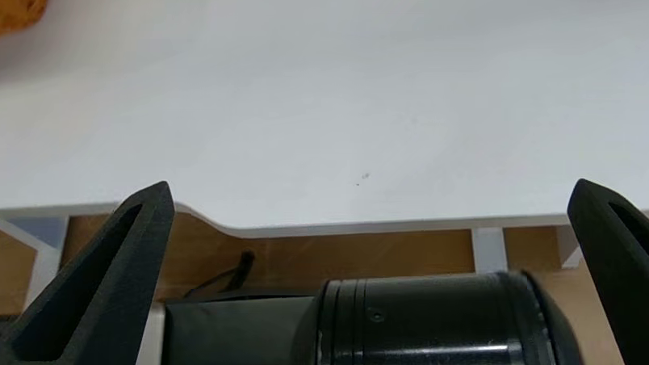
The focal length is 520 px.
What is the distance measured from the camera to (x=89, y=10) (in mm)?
442

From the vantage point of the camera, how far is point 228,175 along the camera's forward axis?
33.9 centimetres

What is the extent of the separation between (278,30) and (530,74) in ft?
0.59

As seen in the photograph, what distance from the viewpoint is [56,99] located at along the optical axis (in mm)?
401

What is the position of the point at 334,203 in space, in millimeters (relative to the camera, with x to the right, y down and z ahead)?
(6, 13, 316)

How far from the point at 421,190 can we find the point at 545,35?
139 mm

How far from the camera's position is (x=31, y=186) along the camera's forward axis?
1.196 feet

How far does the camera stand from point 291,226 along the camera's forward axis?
31.6 centimetres

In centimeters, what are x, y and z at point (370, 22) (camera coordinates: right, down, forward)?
(3.3, -11.4, 38.1)

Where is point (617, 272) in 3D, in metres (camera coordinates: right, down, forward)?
(0.059, 0.018, 0.104)

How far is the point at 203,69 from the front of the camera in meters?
0.39

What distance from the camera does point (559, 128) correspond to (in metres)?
0.32

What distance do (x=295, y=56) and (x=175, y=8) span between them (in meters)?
0.12

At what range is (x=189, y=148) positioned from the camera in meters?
0.36

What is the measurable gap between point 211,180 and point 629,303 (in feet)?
0.91

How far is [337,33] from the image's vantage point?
0.38 m

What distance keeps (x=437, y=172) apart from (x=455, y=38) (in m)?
0.10

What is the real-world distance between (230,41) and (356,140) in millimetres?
135
